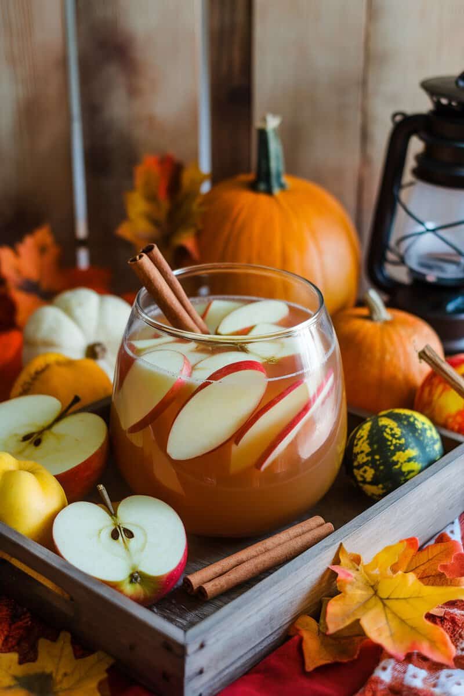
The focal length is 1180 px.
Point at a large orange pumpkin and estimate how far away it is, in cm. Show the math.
Location: (282, 225)
Edge pixels: (223, 181), (356, 279)
Apparent size = √((356 − 223)² + (279 − 181)²) = 165 px
Actual size ≈ 11.3 cm
Distance = focal length × actual size ÷ apparent size = 1180 × 11.3 ÷ 165 = 80.8 cm
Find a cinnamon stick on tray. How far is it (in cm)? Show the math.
Location: (257, 559)
Edge pixels: (188, 591), (331, 524)
Apparent size = √((331 − 188)² + (591 − 524)²) = 158 px
Actual size ≈ 7.2 cm
Distance = focal length × actual size ÷ apparent size = 1180 × 7.2 ÷ 158 = 53.8 cm
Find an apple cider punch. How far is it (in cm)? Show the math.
Location: (232, 401)
Edge pixels: (217, 535), (248, 265)
Apparent size = √((248 − 217)² + (535 − 265)²) = 272 px
Actual size ≈ 12.5 cm
Distance = focal length × actual size ÷ apparent size = 1180 × 12.5 ÷ 272 = 54.2 cm
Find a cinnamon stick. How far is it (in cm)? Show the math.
Location: (247, 554)
Edge pixels: (184, 586), (321, 518)
Apparent size = √((321 − 184)² + (586 − 518)²) = 153 px
Actual size ≈ 7.0 cm
Distance = focal length × actual size ÷ apparent size = 1180 × 7.0 ÷ 153 = 54.0 cm
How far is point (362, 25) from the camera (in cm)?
83.4
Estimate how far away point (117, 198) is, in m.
0.949
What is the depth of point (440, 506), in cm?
59.4
